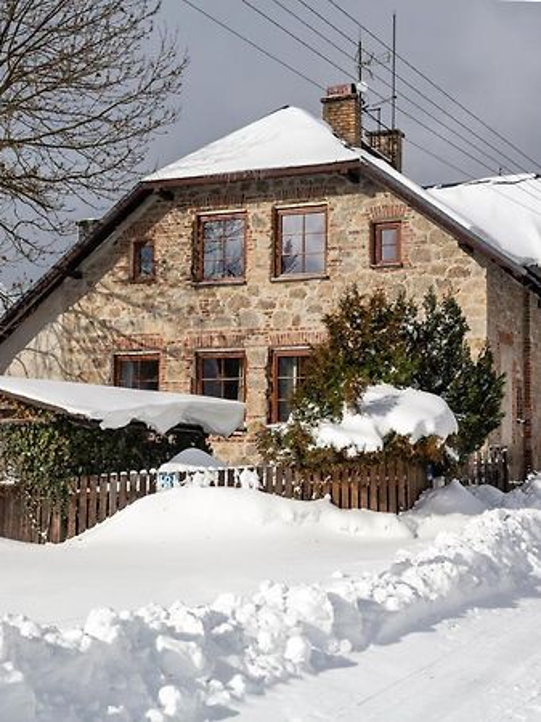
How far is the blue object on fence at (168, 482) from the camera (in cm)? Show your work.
Endpoints: (156, 481), (180, 481)
True span ~ 30.4 cm
Span in pixels = 180 - 156 = 24 px
Focal length ~ 1050 px
Depth = focal length * true span / span in pixels = 1050 * 30.4 / 24 = 1330.0 cm
